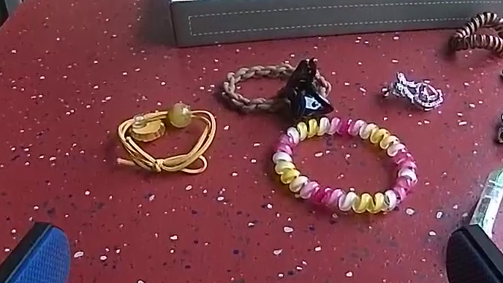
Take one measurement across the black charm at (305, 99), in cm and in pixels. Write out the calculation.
Actual size ≈ 2.8 cm
Edges: (295, 71), (313, 118)
Size in pixels = √((313 − 295)² + (118 − 71)²) = 50 px
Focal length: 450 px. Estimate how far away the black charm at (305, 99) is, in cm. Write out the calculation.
Depth = focal length × actual size ÷ size in pixels = 450 × 2.8 ÷ 50 = 25.2 cm
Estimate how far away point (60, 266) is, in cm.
10.1
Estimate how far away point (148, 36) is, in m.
0.351
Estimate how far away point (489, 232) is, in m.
0.175
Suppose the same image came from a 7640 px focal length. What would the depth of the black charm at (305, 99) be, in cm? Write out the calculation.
Depth = focal length × actual size ÷ size in pixels = 7640 × 2.8 ÷ 50 = 427.8 cm
